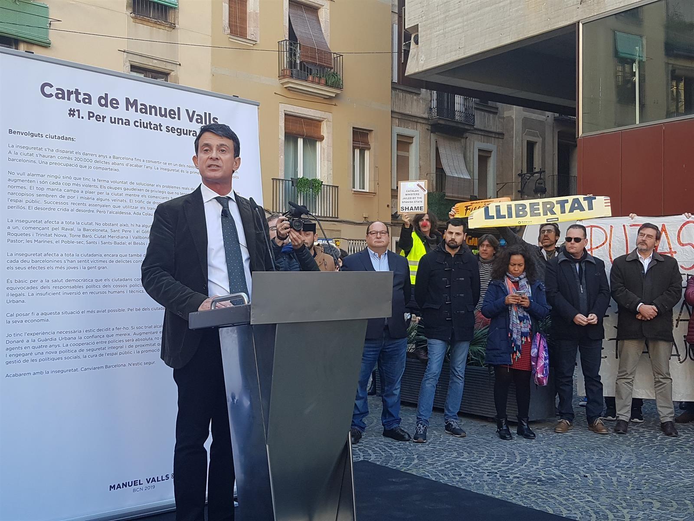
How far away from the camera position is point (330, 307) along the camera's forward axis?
270 centimetres

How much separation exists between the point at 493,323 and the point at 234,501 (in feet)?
10.9

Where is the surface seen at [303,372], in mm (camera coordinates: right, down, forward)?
(-162, 418, 2723)

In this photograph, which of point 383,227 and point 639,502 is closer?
point 639,502

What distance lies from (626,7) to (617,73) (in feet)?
3.43

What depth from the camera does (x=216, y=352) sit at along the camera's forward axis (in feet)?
10.8

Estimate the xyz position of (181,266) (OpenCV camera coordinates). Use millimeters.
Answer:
(-752, 29, 3311)

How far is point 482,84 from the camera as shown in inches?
646

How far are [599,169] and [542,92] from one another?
5392 millimetres

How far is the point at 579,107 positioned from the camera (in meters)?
12.7

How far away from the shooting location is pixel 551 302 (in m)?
7.08

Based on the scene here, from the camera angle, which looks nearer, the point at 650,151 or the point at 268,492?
the point at 268,492

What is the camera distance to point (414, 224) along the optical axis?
8844 millimetres

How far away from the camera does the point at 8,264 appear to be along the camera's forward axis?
3582 mm

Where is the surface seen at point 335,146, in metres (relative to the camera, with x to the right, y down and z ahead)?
(-0.36, -3.66, 23.34)

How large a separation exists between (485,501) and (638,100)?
928cm

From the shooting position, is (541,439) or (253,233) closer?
(253,233)

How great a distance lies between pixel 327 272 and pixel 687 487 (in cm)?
368

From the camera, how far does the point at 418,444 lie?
251 inches

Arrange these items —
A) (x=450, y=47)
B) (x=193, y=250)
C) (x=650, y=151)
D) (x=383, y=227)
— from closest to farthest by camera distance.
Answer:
1. (x=193, y=250)
2. (x=383, y=227)
3. (x=650, y=151)
4. (x=450, y=47)

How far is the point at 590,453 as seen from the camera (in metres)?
6.02

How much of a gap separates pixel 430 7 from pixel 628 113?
5240 mm

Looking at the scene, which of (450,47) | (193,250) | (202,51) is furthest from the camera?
(202,51)
